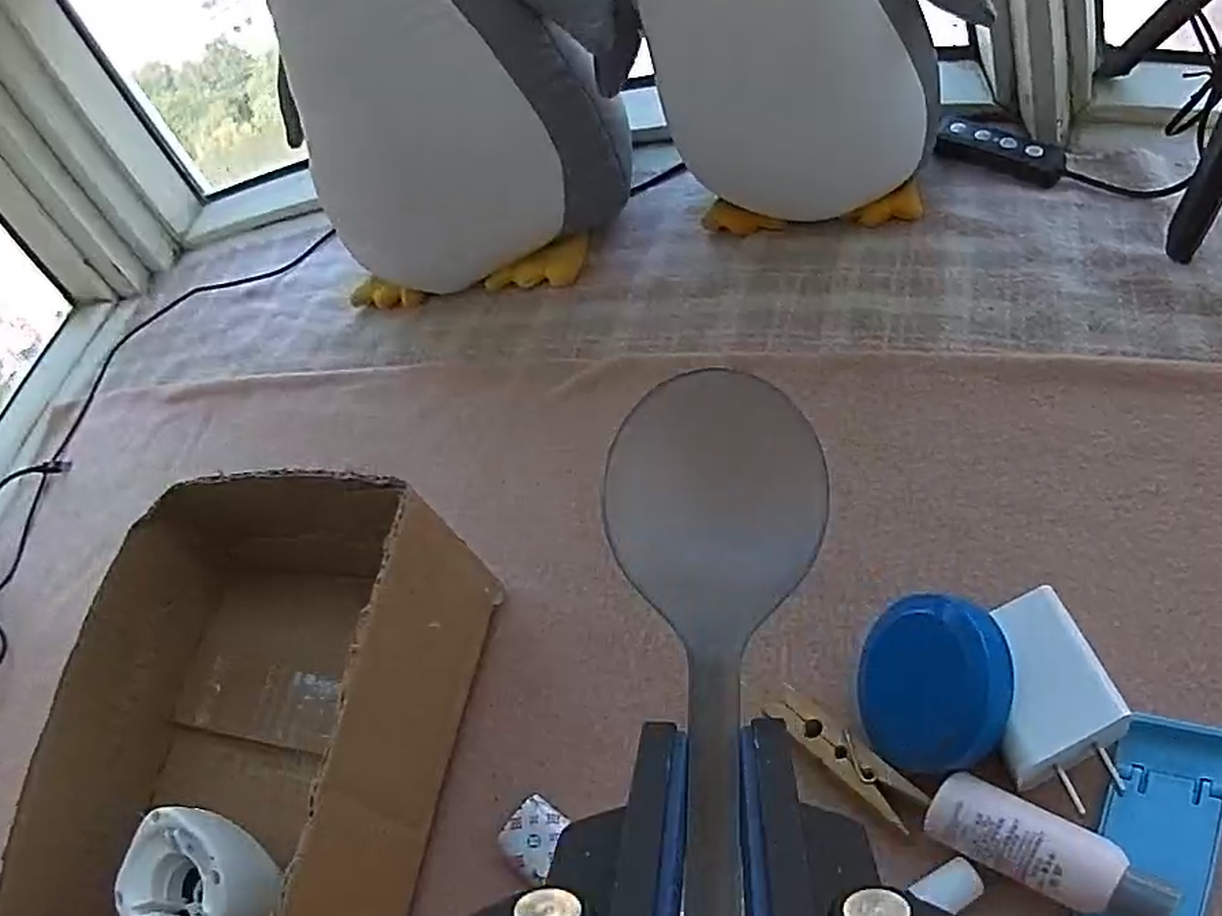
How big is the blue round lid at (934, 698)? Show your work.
Real size: about 4.8 cm
Edge pixels: (934, 594), (934, 774)
Apparent size = 774 - 594 = 180 px
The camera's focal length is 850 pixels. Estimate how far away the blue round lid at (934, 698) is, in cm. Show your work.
Depth = focal length * real size / apparent size = 850 * 4.8 / 180 = 22.7 cm
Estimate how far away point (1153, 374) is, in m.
0.277
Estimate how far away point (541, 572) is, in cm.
30.6
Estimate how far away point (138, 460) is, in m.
0.450
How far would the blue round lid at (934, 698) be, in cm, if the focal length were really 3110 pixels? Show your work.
Depth = focal length * real size / apparent size = 3110 * 4.8 / 180 = 82.9 cm
